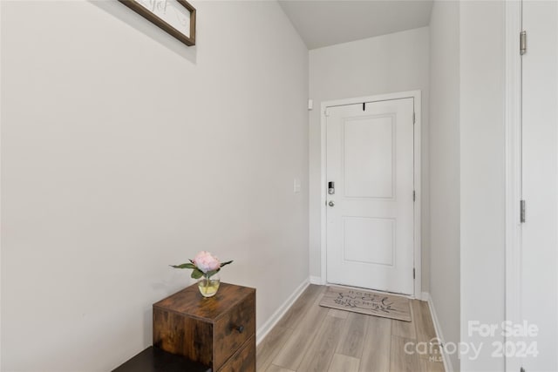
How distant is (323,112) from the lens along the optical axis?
9.81 ft

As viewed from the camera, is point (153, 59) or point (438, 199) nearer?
point (153, 59)

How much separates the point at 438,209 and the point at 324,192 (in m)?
1.22

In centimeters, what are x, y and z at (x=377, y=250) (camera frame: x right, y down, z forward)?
(104, 68, 279)

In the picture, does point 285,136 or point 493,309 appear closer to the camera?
point 493,309

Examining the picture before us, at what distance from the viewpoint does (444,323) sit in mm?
1786

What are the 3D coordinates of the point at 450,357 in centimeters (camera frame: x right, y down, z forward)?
(102, 102, 157)

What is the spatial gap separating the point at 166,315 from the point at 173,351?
13cm

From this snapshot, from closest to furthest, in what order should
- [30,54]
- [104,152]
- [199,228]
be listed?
[30,54]
[104,152]
[199,228]

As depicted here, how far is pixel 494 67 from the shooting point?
1.30 metres

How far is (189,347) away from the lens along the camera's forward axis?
976 millimetres

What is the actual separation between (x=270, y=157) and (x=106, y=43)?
1.34 metres

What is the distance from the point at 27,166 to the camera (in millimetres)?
761

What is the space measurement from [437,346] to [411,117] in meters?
1.98

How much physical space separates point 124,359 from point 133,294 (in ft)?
0.79

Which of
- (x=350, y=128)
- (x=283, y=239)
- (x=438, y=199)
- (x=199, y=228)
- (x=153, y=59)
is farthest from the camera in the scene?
(x=350, y=128)

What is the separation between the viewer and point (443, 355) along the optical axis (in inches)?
68.2

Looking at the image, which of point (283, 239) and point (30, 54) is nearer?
point (30, 54)

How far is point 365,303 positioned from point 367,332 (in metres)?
0.50

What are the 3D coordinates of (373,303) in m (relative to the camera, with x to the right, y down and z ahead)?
(0.90, 1.12, 2.51)

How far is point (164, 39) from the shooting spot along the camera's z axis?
3.87 feet

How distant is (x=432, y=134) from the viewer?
2.40m

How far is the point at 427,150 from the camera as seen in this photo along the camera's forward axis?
257 centimetres
